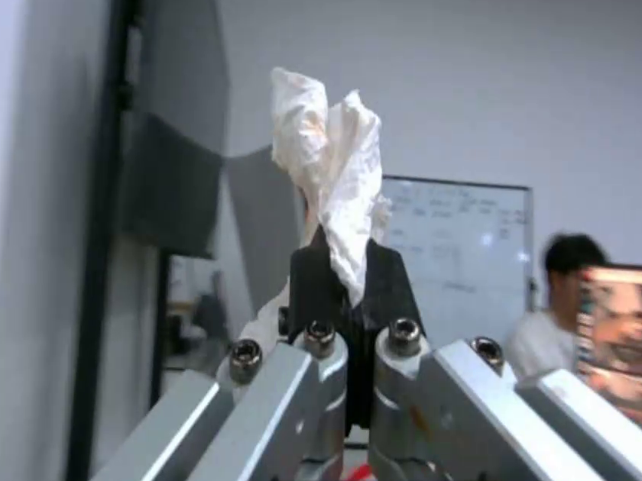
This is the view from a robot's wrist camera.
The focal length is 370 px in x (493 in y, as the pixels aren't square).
Q1. What distance is the point at x=137, y=76 from the camera at? In inches, please.
A1. Roughly 28.8 inches from the viewpoint.

Q2. The point at x=62, y=344 — depth? In inches, please.
A2. Roughly 30.2 inches from the viewpoint.

Q3. The point at x=585, y=13 is how far from the camera? In inches, please.
A3. Approximately 125.9 inches.

Q4. how far apart the point at x=61, y=8 and the point at x=137, y=76
In inches, please.
A4. roughly 6.4 inches

Q5. Tell me the distance from the viewpoint to the point at x=10, y=196. In inches, please.
A5. The point at x=10, y=196 sits about 23.5 inches away.

Q6. At what distance from the camera does the point at x=61, y=8 appear? In inches, please.
A6. About 27.3 inches from the camera.

Q7. Determine the distance from the point at x=62, y=233 to the point at x=585, y=13. In inches, please.
A7. roughly 155.4 inches

